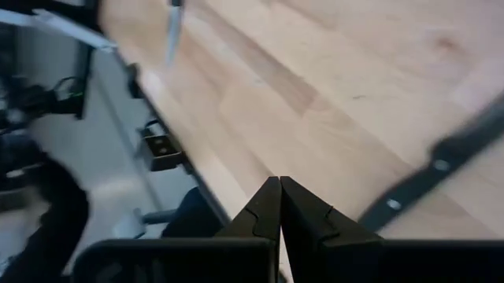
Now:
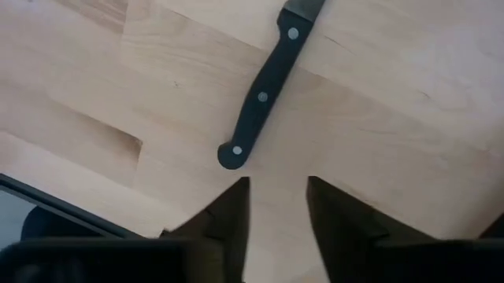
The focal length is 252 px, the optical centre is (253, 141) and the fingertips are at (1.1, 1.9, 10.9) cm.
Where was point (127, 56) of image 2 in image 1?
[301, 131]
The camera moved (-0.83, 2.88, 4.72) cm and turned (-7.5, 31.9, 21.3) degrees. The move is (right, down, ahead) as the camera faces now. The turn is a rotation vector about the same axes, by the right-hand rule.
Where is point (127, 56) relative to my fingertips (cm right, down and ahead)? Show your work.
In image 1: (301, 131)
Lens distortion: small
Corrected for the turn = (301, 131) rotated by (7.5, -31.9, -21.3) degrees = (144, 106)
Disparity in y = 106 - 56 = 50 px
Pixels from centre = 106 - 141 = -35 px
Depth = (focal length · move down - pixels from centre · move ahead) / disparity = (252 · 2.88 - (-35) · 4.72) / 50 = (725.76 - (-165.2)) / 50 = 890.96 / 50 = 17.8 cm
Right of the camera ≈ -9.0 cm
Down from the camera ≈ -6.2 cm
From the fingertips = (right, down, depth) - fingertips = (-9.0, -6.2, 17.8) - (1.1, 1.9, 10.9) = (-10.1, -8.1, 6.9) cm
Would the fingertips close on that exact spot? no
